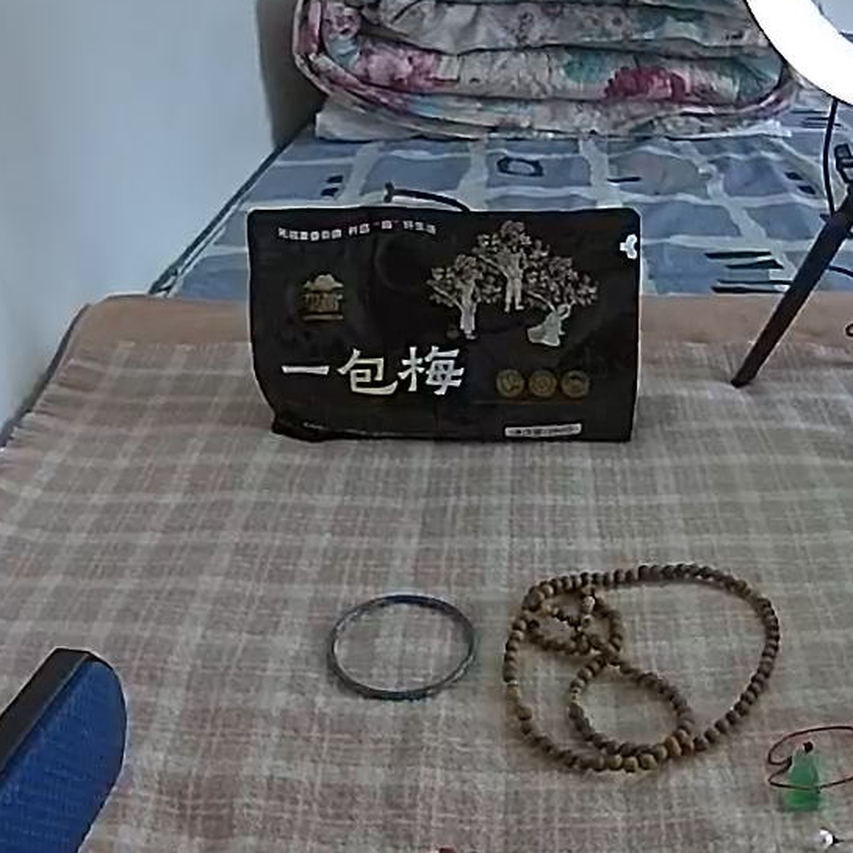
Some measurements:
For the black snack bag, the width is 140 millimeters.
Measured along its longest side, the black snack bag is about 233 millimeters.
